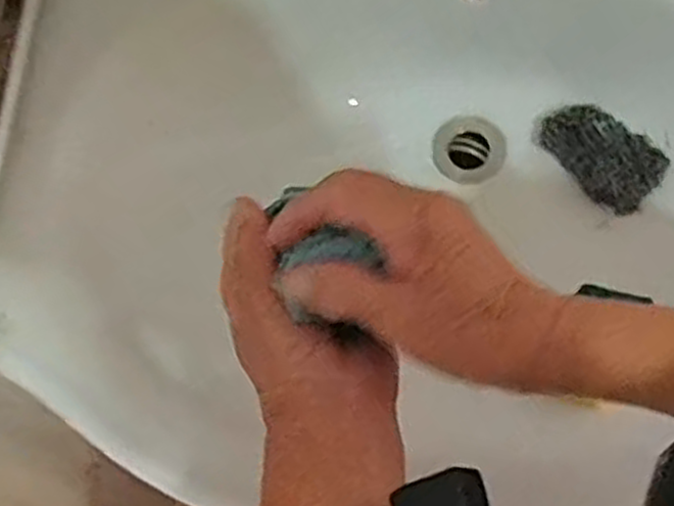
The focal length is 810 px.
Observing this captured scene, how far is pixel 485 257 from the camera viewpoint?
335mm

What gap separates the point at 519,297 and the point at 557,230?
0.329 m

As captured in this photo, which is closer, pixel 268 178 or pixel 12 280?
pixel 12 280

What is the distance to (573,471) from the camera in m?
0.468

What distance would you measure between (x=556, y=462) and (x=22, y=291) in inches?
13.27

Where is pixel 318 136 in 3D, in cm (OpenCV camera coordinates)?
(-1.3, -9.1, 64.3)

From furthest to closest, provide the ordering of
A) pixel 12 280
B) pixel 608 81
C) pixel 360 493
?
pixel 608 81, pixel 12 280, pixel 360 493

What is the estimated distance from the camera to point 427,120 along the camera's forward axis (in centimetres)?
66.5

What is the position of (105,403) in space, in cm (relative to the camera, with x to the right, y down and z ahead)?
(-12.6, 8.4, 48.7)

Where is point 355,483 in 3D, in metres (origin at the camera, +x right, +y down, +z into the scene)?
(0.009, 0.093, 0.331)

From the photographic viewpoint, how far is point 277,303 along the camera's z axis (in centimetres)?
37.7

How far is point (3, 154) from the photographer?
1.753ft

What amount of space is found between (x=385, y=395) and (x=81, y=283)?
24.6 cm

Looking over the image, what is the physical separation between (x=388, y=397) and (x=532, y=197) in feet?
1.061

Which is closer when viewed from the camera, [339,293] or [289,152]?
[339,293]

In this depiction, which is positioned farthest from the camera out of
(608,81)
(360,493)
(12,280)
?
(608,81)

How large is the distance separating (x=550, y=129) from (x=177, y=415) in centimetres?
36.0

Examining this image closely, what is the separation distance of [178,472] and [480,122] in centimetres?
36.3

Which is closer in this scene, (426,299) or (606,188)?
(426,299)

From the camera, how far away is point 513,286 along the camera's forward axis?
329mm

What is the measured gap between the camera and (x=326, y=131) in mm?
646

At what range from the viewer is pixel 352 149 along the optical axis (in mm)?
654

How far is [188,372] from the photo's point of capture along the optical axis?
514 mm
